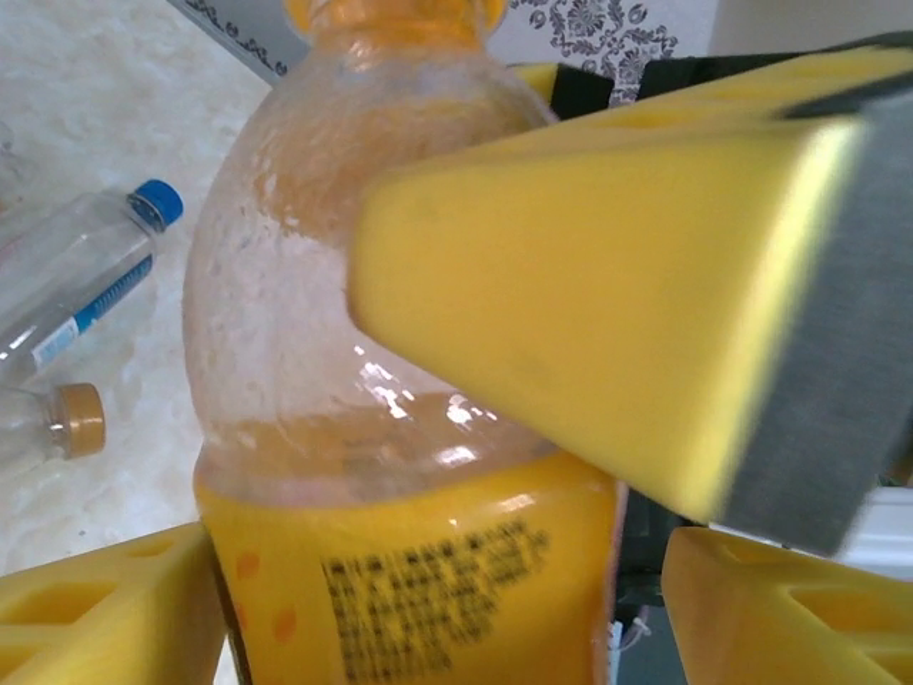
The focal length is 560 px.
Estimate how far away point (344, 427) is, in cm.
6.5
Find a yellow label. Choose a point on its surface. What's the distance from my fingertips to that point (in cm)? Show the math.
Where the fingertips would meet: pixel (451, 552), depth ~ 9.4 cm
Yellow label: pixel (474, 581), depth ~ 6.3 cm
Ahead = object depth - fingertip depth = 6.3 - 9.4 = -3.1 cm
Right of the fingertips ~ 0.2 cm
Down from the fingertips ~ -0.8 cm
Straight-line distance = sqrt(ahead**2 + right**2 + down**2) = sqrt((-3.1)**2 + 0.2**2 + (-0.8)**2) = 3.2 cm
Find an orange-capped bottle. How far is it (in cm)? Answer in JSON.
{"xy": [407, 538], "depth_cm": 6.1}
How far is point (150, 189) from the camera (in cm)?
36.9
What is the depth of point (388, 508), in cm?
6.1
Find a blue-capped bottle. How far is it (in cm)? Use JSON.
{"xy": [67, 267], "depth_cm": 34.8}
